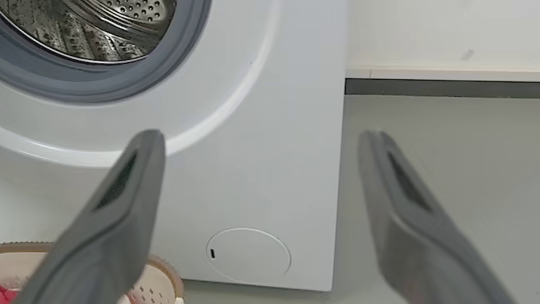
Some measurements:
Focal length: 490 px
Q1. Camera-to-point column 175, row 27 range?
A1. Approximately 49.8 centimetres.

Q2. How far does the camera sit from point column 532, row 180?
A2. Approximately 91.9 centimetres.

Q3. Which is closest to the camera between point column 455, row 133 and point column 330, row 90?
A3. Point column 330, row 90.

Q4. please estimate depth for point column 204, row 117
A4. Approximately 55.6 centimetres.

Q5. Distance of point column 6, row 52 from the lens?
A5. Approximately 56.6 centimetres.

